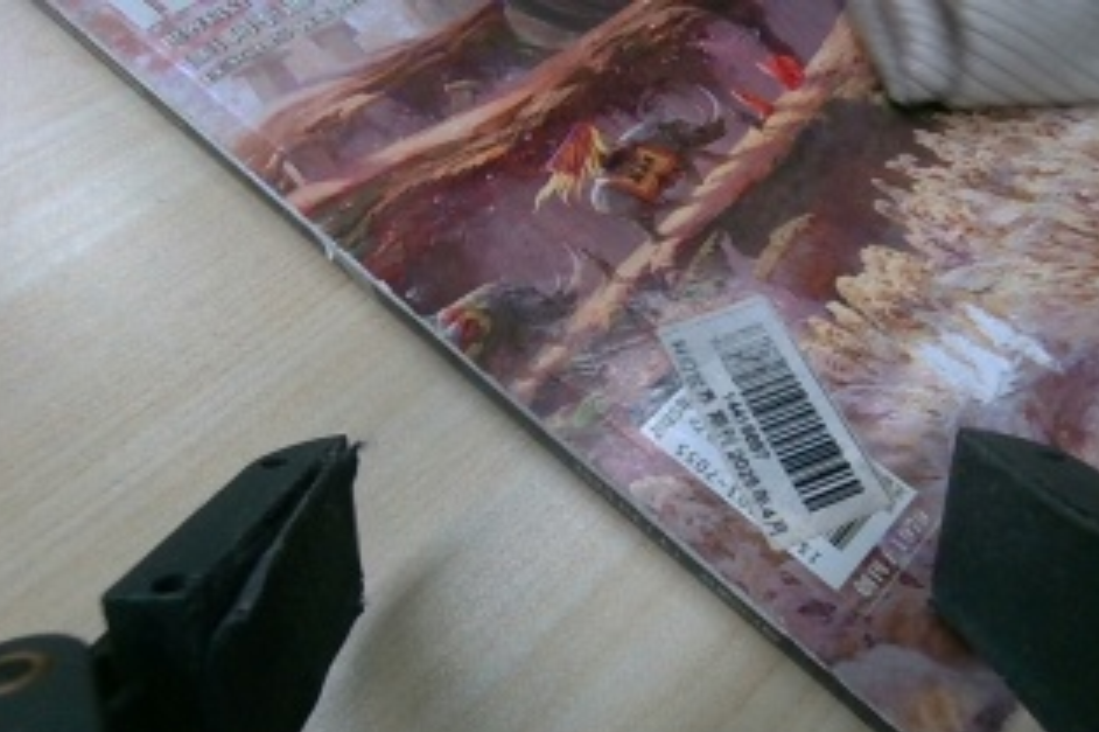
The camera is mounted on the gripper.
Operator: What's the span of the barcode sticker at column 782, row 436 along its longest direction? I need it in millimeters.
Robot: I make the barcode sticker at column 782, row 436 about 38 millimeters.
